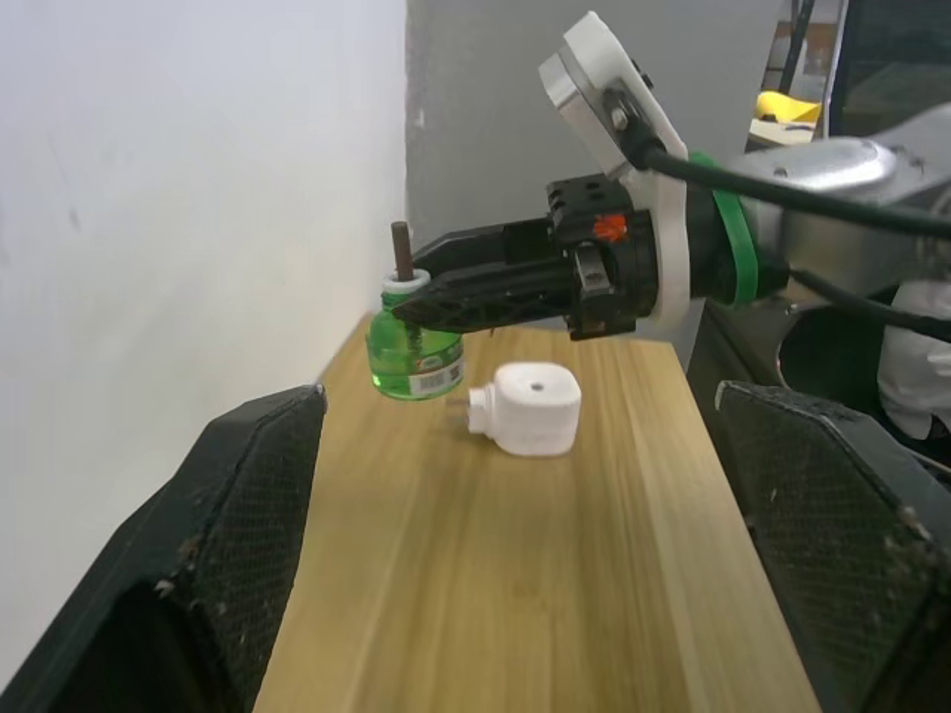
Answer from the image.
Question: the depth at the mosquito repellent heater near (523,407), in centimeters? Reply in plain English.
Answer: In this image, the depth of the mosquito repellent heater near (523,407) is roughly 37.2 cm.

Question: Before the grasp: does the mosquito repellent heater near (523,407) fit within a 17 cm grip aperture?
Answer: yes

